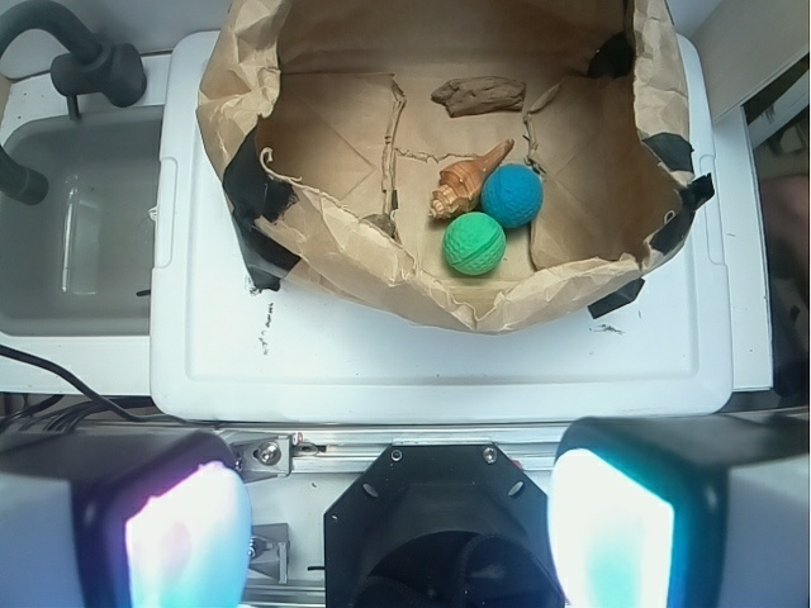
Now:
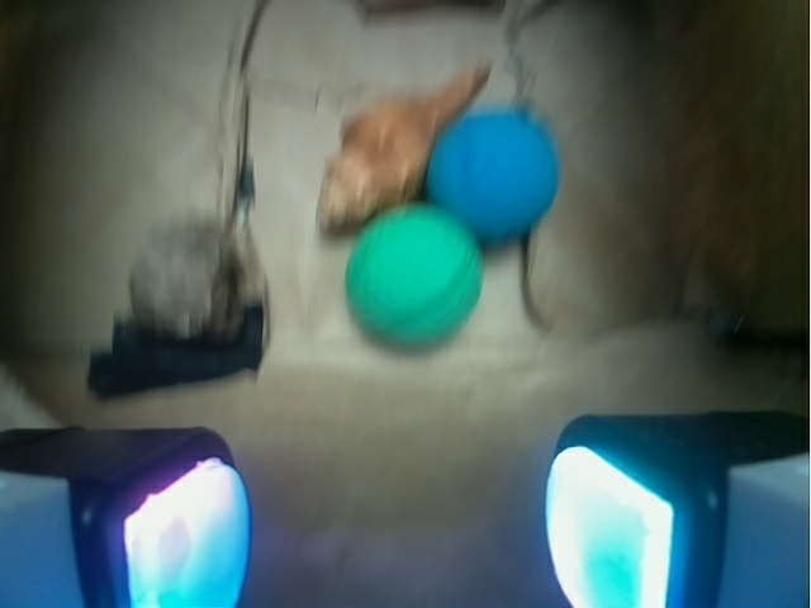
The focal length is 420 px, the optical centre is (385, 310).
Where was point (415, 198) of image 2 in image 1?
[474, 209]
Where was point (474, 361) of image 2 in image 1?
[502, 286]
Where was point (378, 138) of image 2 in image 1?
[457, 179]
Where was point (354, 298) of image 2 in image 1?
[447, 250]
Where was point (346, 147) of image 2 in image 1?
[442, 185]
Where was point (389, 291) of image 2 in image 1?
[464, 246]
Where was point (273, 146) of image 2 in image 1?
[406, 182]
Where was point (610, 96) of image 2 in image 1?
[578, 154]
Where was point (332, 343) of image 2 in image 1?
[433, 275]
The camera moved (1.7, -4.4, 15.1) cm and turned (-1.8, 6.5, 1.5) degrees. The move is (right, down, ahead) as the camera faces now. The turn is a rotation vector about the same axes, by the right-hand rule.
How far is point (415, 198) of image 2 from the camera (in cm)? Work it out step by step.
Same point in image 1: (474, 209)
Lens distortion: small
Corrected for the turn = (474, 209) rotated by (1.8, -6.5, -1.5) degrees = (423, 195)
Shift in x = 423 - 415 = 8 px, too small to triangulate
Depth by eye ≈ 13.0 cm
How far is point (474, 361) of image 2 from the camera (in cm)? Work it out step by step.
Same point in image 1: (502, 286)
Lens distortion: small
Corrected for the turn = (502, 286) rotated by (1.8, -6.5, -1.5) degrees = (451, 271)
Shift in y = 271 - 361 = -90 px
Pixels from centre = 271 - 310 = -39 px
Depth = (focal length × move down - pixels from centre × move ahead) / shift = (420 × (-4.4) - (-39) × 15.1) / (-90) = (-1848 - (-588.9)) / (-90) = -1259.1 / (-90) = 14.0 cm
